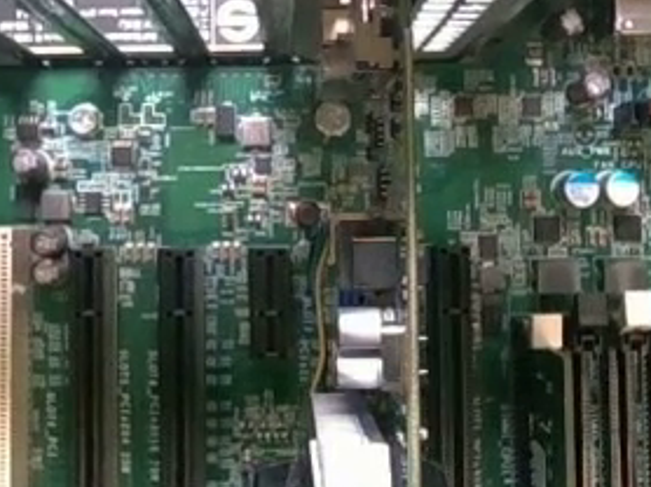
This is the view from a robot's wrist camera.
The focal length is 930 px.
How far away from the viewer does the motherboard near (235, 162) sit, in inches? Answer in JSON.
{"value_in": 8.5}
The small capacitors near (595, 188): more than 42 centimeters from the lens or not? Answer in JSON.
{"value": false}
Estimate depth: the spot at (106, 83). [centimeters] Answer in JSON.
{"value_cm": 21.5}
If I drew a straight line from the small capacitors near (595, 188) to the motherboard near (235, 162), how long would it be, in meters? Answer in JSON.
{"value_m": 0.083}
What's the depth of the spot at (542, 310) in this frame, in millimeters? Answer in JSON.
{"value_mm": 220}
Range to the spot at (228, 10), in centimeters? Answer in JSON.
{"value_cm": 21.3}
